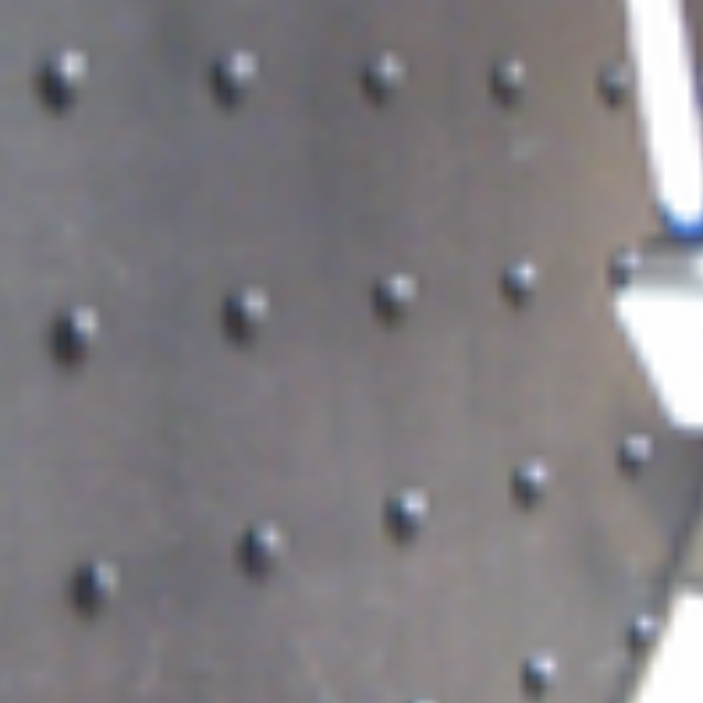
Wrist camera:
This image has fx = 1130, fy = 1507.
Along the camera's viewing axis, pixel x=420, y=26 is 17 centimetres out.
Straight-line distance, pixel x=612, y=335 to pixel x=420, y=26: 5 centimetres.
Comparing how far pixel x=90, y=37 and pixel x=537, y=410 are from the camera, the farther is pixel x=537, y=410.
